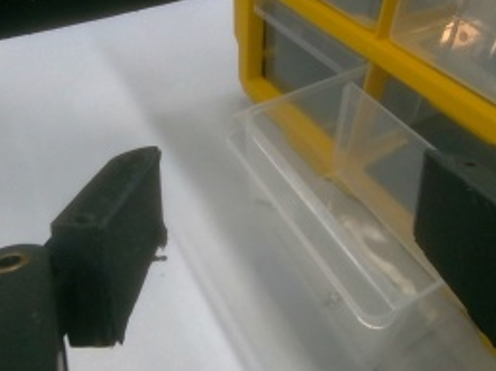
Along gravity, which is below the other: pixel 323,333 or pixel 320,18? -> pixel 323,333
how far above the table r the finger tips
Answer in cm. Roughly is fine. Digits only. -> 15
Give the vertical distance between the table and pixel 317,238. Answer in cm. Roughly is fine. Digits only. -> 10
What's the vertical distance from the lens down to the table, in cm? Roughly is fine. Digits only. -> 24
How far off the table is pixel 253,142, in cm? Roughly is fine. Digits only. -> 10
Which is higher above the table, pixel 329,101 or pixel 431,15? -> pixel 431,15
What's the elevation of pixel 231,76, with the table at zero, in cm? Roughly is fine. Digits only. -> 0
